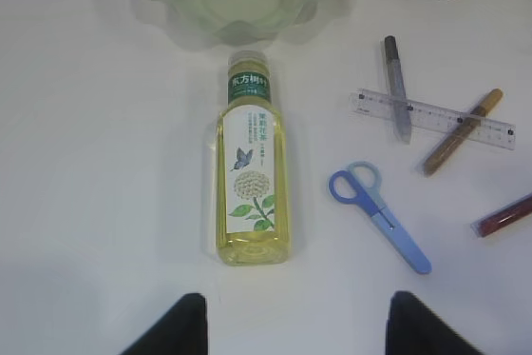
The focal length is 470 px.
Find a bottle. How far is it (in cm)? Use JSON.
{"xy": [254, 169], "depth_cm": 38.2}
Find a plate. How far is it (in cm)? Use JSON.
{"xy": [239, 8], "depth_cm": 53.4}
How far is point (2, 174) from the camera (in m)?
0.44
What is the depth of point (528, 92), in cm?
50.1
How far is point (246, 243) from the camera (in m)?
0.36
